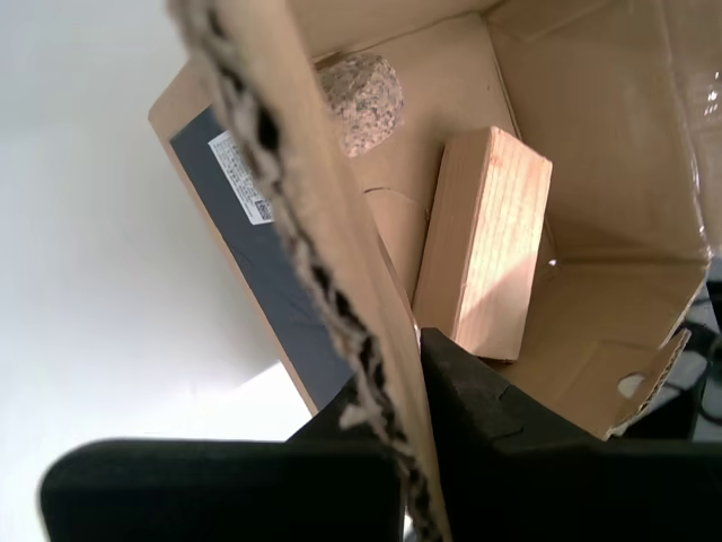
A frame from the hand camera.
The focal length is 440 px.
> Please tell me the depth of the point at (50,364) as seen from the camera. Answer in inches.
6.3 inches
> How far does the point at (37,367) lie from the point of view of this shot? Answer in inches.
6.3 inches
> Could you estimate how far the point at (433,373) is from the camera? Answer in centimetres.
8.4 centimetres
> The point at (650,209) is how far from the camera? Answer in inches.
10.7 inches
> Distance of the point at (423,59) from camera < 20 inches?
yes
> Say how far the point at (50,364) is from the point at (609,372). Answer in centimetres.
24.3 centimetres
